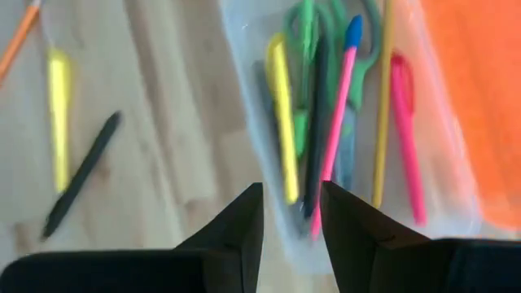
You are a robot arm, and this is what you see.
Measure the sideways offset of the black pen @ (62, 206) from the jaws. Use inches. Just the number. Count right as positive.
-8.0
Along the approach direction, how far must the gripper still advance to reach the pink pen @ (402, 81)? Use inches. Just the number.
4.2
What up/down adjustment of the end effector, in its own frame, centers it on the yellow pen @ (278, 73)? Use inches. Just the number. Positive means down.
-1.4
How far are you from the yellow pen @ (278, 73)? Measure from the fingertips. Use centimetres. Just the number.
12.7
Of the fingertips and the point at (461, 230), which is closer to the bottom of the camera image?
the point at (461, 230)
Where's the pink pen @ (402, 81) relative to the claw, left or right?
right
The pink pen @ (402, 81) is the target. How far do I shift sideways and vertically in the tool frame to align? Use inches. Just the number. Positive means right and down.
[3.7, -1.3]
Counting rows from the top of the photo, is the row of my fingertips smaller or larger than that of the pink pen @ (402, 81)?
larger
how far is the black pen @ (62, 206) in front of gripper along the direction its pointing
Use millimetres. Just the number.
116
